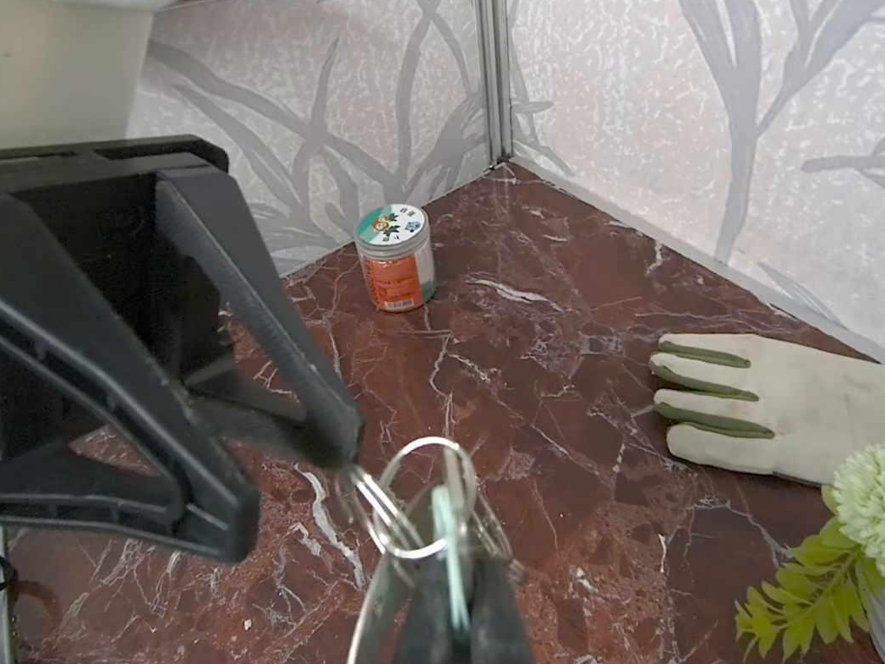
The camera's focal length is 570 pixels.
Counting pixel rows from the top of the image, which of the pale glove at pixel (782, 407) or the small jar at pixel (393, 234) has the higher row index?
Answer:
The pale glove
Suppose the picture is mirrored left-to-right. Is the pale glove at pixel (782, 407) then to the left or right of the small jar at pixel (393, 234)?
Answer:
Left
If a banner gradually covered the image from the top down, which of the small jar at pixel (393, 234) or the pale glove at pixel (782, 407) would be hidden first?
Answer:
The small jar
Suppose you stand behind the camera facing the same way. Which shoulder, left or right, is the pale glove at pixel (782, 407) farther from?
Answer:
Left
